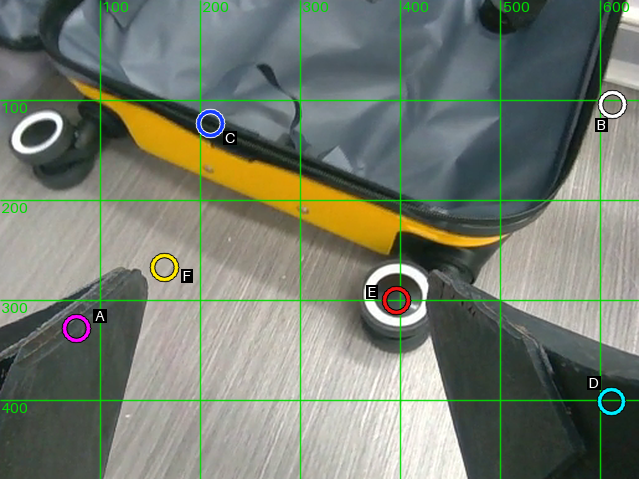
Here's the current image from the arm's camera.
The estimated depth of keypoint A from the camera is 4.0 in.
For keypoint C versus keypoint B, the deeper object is keypoint B.
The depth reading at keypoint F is 15.7 in.
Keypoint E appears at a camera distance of 13.3 in.
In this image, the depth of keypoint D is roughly 2.7 in.
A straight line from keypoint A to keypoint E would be 10.2 in long.
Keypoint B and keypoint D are 19.8 in apart.
